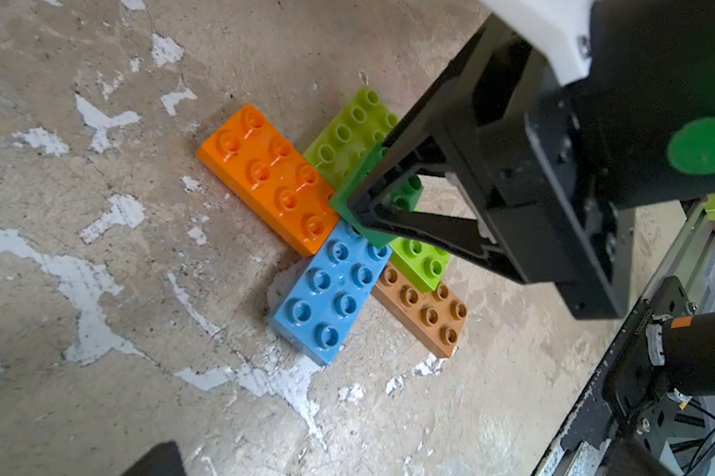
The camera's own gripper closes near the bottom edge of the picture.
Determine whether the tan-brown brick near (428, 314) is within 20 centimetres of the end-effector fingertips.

yep

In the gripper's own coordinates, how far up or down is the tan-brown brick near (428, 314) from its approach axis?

down: 5.9 centimetres

